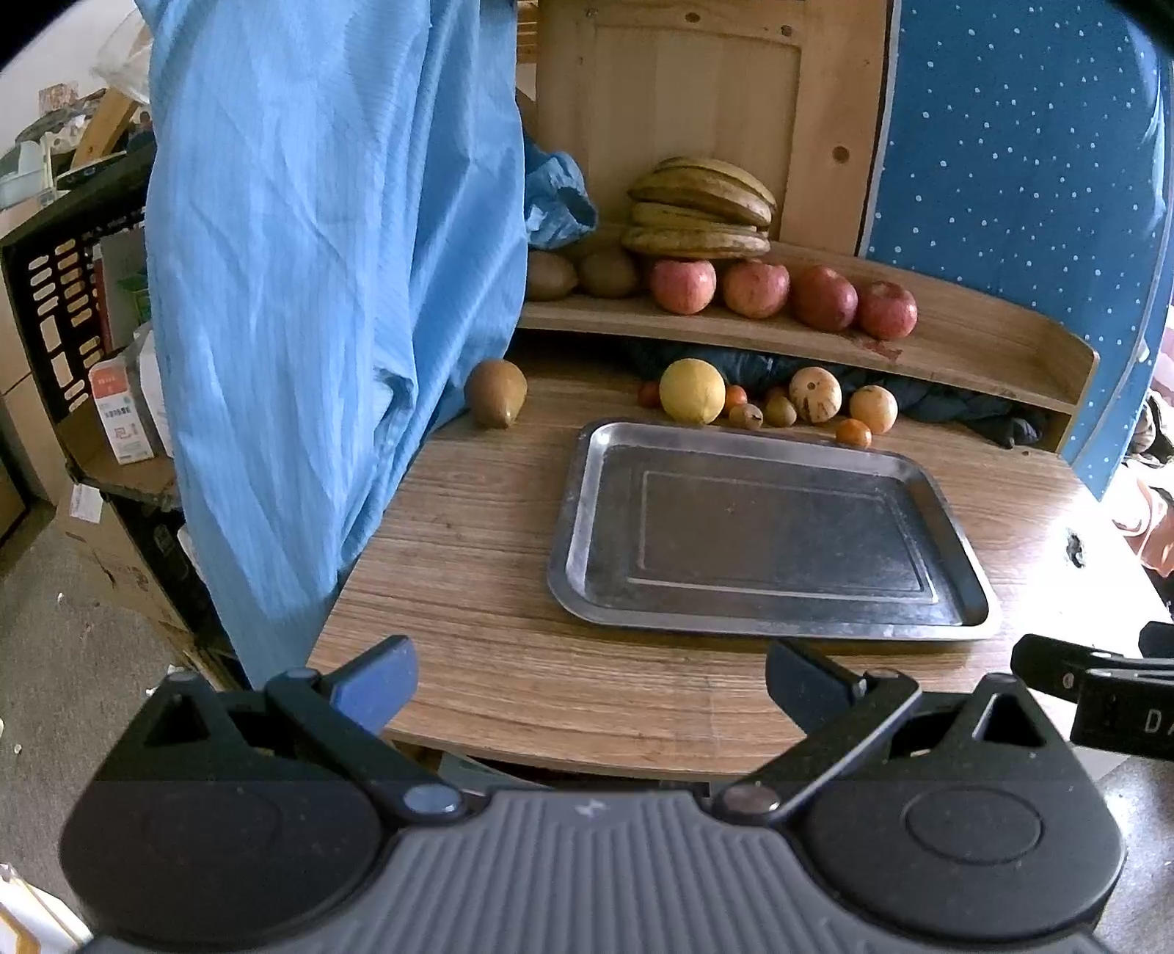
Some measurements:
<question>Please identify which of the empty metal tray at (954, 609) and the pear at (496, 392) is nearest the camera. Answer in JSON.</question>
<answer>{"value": "empty metal tray"}</answer>
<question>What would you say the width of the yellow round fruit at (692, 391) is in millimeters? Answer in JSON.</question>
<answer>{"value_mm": 56}</answer>
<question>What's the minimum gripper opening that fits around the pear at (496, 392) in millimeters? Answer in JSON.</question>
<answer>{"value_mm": 50}</answer>
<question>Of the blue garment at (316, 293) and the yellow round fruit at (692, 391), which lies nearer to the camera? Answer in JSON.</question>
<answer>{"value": "blue garment"}</answer>
